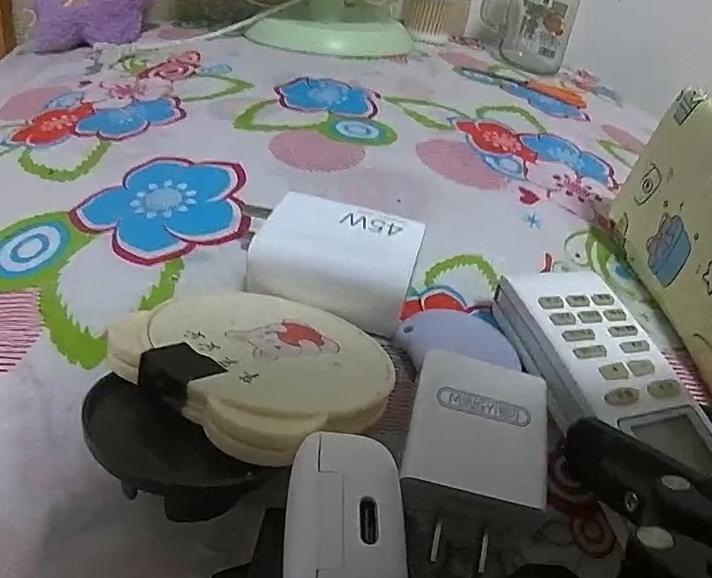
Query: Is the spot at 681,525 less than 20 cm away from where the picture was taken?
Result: Yep
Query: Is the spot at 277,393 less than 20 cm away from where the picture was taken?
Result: Yep
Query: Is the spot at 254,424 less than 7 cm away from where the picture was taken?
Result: Nope
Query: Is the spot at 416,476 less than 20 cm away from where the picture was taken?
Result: Yep
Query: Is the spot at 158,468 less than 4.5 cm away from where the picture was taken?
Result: Nope
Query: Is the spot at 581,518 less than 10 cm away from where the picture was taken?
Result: Nope
